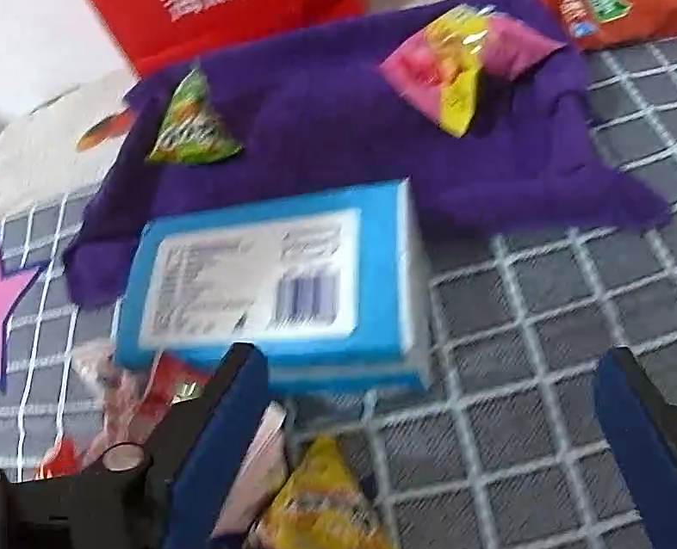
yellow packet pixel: (333, 523)
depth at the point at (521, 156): 30 cm.
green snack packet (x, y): (191, 124)
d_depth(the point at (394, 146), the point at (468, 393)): 10 cm.
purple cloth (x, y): (333, 128)
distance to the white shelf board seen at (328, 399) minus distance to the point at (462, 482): No white shelf board in this image.
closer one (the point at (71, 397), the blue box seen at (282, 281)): The blue box seen at (282, 281).
